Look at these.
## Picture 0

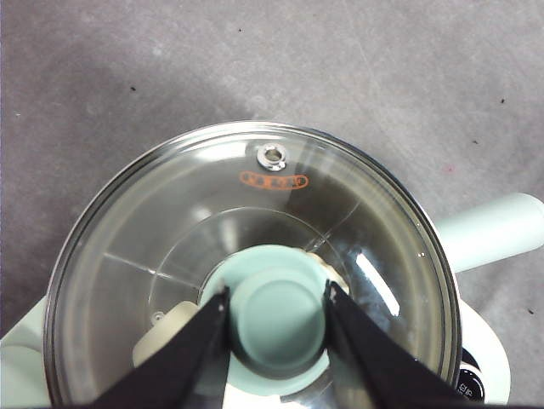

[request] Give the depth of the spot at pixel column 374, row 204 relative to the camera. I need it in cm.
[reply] 17.1
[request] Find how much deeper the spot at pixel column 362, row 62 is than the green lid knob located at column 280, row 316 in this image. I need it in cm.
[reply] 23.6
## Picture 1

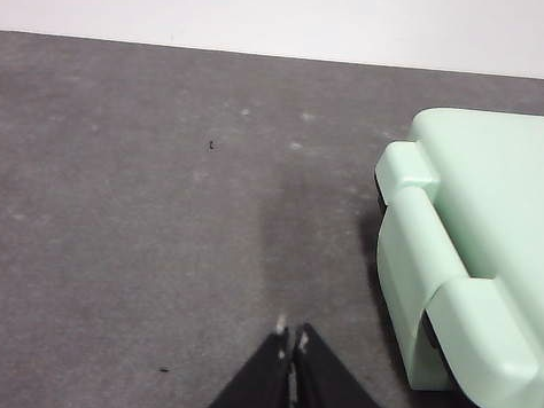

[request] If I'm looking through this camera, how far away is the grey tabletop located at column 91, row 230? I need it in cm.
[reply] 33.5
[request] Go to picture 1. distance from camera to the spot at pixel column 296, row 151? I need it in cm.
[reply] 45.8
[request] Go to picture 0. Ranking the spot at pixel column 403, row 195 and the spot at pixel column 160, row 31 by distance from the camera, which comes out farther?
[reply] spot at pixel column 160, row 31
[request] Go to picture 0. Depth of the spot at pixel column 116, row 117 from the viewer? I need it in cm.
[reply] 30.2
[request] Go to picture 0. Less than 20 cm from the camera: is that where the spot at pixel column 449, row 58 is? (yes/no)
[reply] No.
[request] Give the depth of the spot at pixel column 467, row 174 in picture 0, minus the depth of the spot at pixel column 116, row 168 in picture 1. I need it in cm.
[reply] -6.8
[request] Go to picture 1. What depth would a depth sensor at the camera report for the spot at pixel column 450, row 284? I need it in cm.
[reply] 20.7
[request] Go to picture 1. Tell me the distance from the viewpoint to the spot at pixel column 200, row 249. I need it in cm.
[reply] 32.8
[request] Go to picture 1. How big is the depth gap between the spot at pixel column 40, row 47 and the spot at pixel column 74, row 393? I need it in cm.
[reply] 39.0
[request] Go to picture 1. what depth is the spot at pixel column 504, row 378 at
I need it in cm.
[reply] 16.9
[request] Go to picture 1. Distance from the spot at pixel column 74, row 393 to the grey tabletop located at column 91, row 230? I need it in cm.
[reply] 12.5
